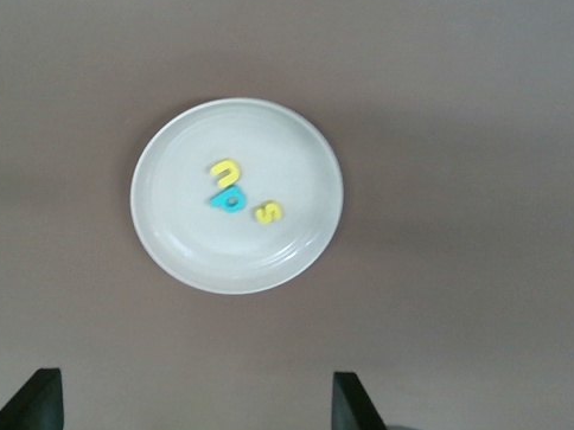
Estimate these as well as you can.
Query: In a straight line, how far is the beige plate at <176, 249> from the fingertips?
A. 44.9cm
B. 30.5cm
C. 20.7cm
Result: B
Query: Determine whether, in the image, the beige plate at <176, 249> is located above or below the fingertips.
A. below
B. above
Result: B
